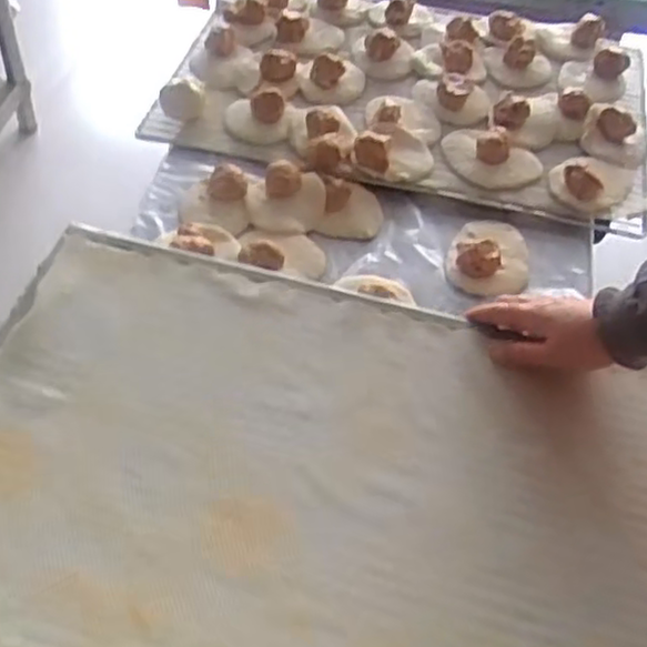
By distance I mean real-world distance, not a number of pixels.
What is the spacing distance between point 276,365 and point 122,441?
0.142 metres

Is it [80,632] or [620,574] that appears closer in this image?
[80,632]

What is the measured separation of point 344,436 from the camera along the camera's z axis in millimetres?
639

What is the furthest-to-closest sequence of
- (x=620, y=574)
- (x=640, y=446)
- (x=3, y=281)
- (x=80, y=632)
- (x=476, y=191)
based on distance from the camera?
(x=3, y=281) → (x=476, y=191) → (x=640, y=446) → (x=620, y=574) → (x=80, y=632)

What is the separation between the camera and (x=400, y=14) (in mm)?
1089

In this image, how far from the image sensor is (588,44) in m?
1.091

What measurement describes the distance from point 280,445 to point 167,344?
0.138 meters

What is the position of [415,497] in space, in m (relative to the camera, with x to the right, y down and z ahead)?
(0.069, 0.132, 0.613)

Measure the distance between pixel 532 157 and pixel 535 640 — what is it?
1.896 feet

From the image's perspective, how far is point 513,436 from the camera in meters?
0.652

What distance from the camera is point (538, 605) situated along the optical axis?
1.872ft

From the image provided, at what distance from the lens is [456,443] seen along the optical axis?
0.645 meters

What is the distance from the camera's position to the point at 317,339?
2.284 ft

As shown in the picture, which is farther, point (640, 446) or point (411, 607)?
point (640, 446)

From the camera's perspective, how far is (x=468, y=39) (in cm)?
106.8

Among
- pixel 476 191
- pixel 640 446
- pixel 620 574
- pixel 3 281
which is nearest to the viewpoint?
pixel 620 574

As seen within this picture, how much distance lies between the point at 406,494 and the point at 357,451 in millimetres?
50

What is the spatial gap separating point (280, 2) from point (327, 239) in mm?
445

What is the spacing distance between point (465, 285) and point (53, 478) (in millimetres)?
453

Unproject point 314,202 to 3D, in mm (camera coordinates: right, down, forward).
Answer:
(-10, -132, 869)

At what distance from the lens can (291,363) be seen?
681 millimetres

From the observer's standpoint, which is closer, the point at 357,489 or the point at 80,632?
the point at 80,632

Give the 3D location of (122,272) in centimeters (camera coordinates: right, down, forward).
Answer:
(-18.6, -4.7, 73.3)
